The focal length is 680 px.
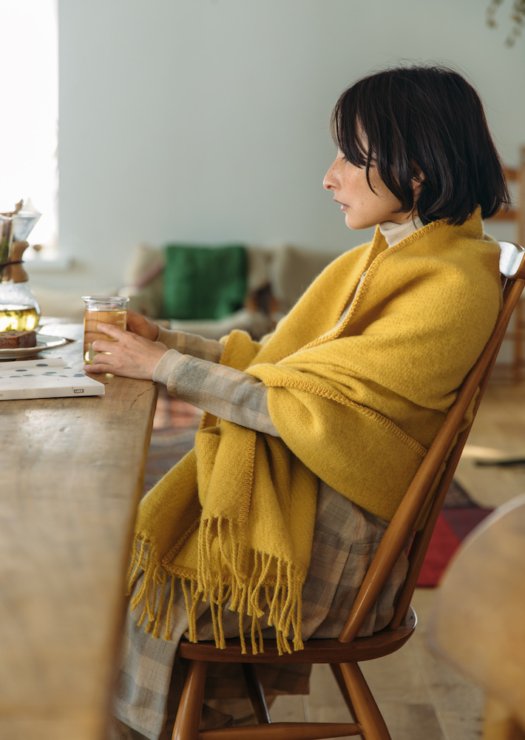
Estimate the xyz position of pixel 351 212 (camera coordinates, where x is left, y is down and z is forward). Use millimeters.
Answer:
(-133, -235, 1020)

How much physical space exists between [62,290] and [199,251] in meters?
0.93

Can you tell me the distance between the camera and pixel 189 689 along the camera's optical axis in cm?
84

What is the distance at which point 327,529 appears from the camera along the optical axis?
2.89ft

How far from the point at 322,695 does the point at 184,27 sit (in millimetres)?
3687

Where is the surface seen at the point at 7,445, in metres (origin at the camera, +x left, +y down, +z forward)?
(0.23, 0.07, 0.63)

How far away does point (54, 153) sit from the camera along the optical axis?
4.09m

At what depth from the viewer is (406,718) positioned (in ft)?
4.56

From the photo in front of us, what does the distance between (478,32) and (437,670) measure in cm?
380

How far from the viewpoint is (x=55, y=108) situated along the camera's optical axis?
13.3 ft

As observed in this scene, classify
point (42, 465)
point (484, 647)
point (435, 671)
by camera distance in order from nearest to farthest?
1. point (484, 647)
2. point (42, 465)
3. point (435, 671)

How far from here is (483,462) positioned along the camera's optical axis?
9.53ft

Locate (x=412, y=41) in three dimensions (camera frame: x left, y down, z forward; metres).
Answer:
(-0.89, -1.96, 4.07)

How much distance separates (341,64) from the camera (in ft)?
13.4

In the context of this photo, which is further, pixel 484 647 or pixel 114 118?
pixel 114 118

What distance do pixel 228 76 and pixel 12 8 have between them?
1306 mm

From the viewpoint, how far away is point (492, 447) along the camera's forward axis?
3.12 metres

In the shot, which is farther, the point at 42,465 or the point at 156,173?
the point at 156,173

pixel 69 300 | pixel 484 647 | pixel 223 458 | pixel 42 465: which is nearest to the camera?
pixel 484 647

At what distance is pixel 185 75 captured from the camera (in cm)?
398

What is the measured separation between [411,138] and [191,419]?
2467 millimetres

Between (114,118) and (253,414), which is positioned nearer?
(253,414)

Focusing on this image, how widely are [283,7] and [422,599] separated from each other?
346 cm
